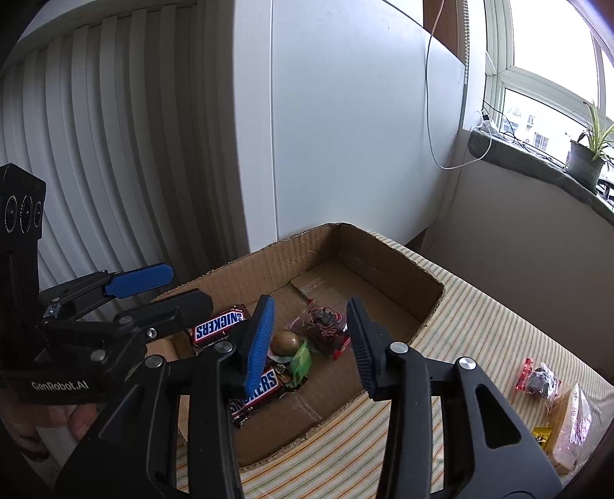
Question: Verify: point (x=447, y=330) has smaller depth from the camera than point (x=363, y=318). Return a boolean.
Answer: false

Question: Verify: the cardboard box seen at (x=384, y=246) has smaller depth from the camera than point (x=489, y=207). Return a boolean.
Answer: true

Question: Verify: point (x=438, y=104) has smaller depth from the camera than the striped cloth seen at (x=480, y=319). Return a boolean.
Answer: false

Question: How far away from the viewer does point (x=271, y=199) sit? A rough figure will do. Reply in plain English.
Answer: I'd estimate 9 inches.

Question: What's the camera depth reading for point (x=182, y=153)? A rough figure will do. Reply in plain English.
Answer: It's roughly 10 inches from the lens.

